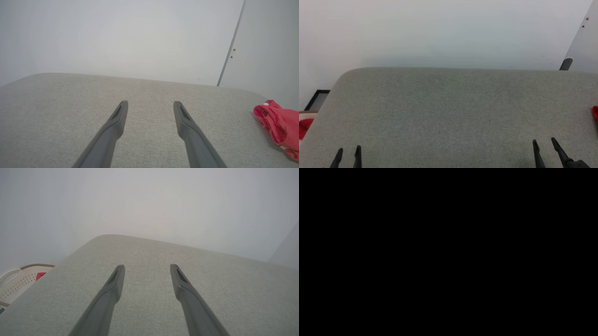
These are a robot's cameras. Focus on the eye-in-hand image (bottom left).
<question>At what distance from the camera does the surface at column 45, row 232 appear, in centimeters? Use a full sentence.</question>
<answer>The distance between the lens and the surface at column 45, row 232 is 65.4 cm.</answer>
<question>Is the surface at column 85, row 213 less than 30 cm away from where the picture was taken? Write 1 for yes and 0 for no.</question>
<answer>0</answer>
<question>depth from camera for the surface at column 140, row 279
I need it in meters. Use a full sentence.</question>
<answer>The surface at column 140, row 279 is at a depth of 0.279 m.</answer>
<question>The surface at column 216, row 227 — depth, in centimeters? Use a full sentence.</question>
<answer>In this image, the depth of the surface at column 216, row 227 is roughly 63.8 cm.</answer>
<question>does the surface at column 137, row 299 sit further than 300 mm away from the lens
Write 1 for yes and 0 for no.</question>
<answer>0</answer>
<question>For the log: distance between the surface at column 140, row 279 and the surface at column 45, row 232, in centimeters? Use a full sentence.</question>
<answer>distance from the surface at column 140, row 279 to the surface at column 45, row 232 is roughly 71.9 cm</answer>
